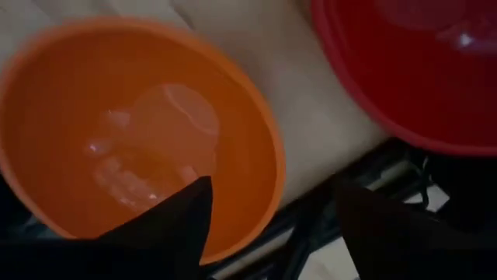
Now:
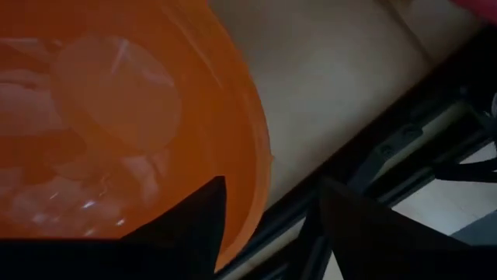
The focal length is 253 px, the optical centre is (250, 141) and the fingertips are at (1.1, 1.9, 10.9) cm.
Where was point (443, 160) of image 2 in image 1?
[394, 198]
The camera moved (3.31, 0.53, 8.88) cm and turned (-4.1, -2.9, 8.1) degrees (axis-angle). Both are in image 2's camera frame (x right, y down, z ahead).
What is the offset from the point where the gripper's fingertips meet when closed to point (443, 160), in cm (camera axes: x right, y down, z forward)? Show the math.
In image 1: (394, 198)
Lens distortion: small
With the camera's turn undone = (394, 198) rotated by (4.1, 2.9, -8.1) degrees = (415, 159)
Parallax in x = 415 - 443 = -28 px
Pixels from centre = 415 - 250 = 165 px
Depth = (focal length · move right - pixels from centre · move ahead) / parallax = (253 · 3.31 - 165 · 8.88) / (-28) = (837.43 - 1465.2) / (-28) = -627.77 / (-28) = 22.4 cm
Right of the camera ≈ 17.2 cm
Down from the camera ≈ 1.7 cm
Offset = (right, down, depth) - fingertips = (17.2, 1.7, 22.4) - (1.1, 1.9, 10.9) = (16.1, -0.2, 11.5) cm
Is that point where the fingertips would close? no
